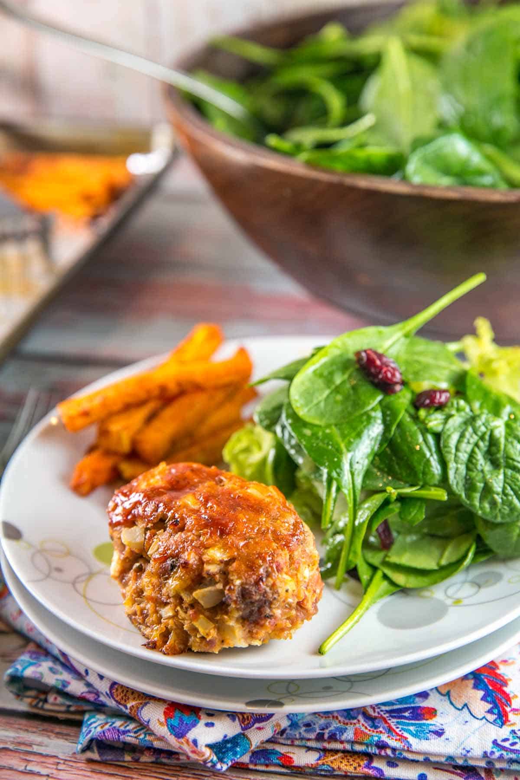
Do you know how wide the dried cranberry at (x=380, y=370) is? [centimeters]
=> approximately 1.2 centimeters
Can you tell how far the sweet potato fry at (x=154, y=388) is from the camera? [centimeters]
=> approximately 55.6 centimeters
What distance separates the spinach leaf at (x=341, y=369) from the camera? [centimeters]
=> approximately 50.7 centimeters
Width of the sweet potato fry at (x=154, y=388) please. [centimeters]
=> approximately 1.1 centimeters
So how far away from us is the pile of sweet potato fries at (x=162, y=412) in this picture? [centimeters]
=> approximately 55.8 centimeters
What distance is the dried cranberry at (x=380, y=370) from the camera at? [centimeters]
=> approximately 49.9 centimeters
